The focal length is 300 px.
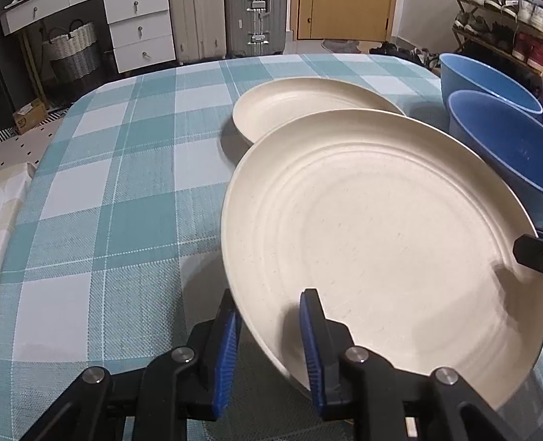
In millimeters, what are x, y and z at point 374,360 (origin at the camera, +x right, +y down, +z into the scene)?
(29, 39, 72)

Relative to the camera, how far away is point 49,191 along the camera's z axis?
30.2cm

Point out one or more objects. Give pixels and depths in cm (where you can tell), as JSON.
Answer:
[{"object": "large cream plate", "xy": [382, 249], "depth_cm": 17.3}, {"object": "teal checked cloth", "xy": [108, 188], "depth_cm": 30.4}, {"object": "shoe rack", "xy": [513, 8]}]

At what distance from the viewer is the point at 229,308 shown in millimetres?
106

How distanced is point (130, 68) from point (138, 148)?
1846 millimetres

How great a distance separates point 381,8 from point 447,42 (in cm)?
81.8

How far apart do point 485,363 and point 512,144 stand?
32.3cm

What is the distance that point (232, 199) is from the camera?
0.151 meters

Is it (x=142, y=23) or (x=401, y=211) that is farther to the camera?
(x=142, y=23)

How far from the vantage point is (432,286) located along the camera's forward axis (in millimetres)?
160

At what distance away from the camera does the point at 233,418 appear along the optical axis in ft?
0.533

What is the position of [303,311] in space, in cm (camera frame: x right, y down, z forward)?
(1.2, 3.4, 10.8)

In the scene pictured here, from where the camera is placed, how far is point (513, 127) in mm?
288

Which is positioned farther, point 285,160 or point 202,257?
point 202,257

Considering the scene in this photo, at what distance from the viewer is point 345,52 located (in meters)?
2.290

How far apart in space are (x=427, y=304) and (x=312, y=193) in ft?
0.336

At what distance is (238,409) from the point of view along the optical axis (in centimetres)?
16.7

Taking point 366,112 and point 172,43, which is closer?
point 366,112
